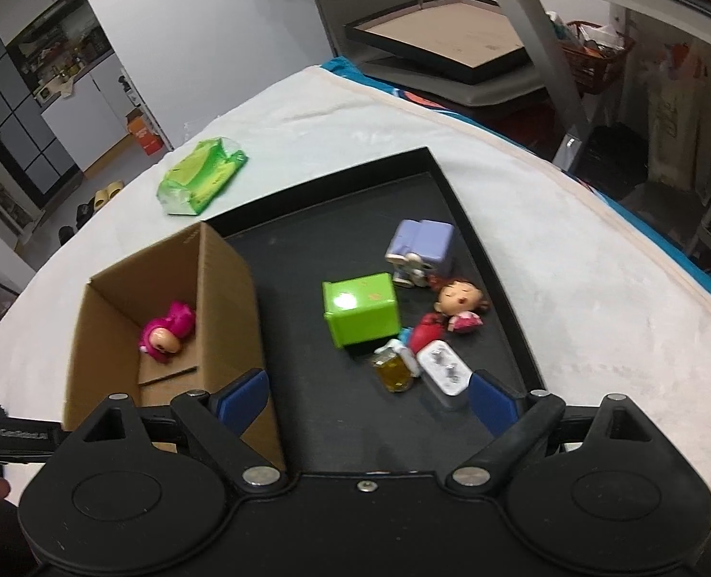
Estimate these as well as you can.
pixel 570,94 to the green cube at pixel 362,309 dist: 50.9 centimeters
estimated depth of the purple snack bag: no purple snack bag in this image
measured distance pixel 570,530 to pixel 522,54: 71.0 centimeters
pixel of the small amber bottle: 393,367
